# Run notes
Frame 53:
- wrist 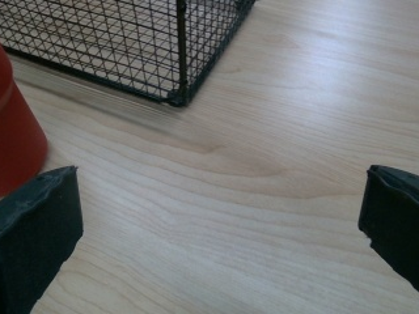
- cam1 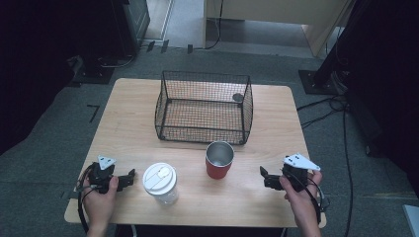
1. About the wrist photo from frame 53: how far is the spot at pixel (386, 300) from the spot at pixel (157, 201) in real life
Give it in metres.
Around 0.148 meters.
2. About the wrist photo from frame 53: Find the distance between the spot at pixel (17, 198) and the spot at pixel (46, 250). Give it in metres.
0.014 meters
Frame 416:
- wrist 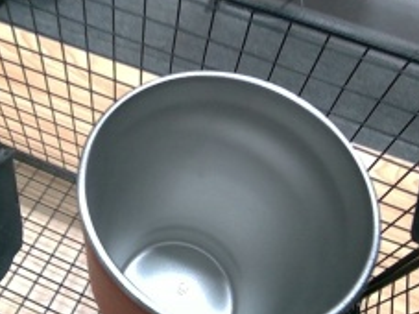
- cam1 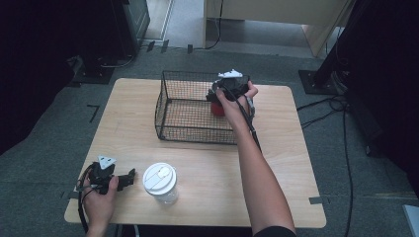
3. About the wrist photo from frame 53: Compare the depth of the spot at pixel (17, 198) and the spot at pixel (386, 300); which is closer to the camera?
Looks like the spot at pixel (17, 198).
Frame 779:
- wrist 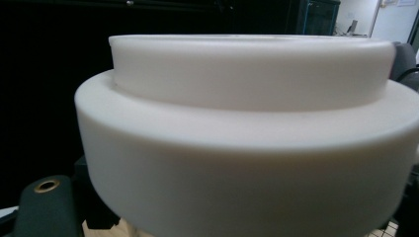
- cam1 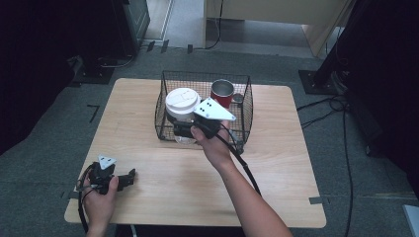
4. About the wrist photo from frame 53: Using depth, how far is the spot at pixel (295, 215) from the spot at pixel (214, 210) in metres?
Roughly 0.054 meters.
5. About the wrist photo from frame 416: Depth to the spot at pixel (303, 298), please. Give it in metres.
It's roughly 0.137 meters from the lens.
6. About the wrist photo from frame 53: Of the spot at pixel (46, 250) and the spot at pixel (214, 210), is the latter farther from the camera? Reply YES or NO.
YES.
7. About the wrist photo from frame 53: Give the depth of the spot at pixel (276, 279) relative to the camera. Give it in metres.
Its depth is about 0.169 meters.
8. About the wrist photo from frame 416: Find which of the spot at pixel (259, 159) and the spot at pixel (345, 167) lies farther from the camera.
the spot at pixel (259, 159)
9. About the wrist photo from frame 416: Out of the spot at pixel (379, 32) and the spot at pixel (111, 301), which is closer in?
Pretty sure it's the spot at pixel (111, 301).
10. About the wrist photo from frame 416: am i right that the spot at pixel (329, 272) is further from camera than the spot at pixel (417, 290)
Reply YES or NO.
NO.
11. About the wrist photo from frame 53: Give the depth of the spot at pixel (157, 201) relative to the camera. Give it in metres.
Depth: 0.194 meters.
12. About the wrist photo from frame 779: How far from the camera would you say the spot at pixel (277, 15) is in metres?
Depth: 1.180 meters.
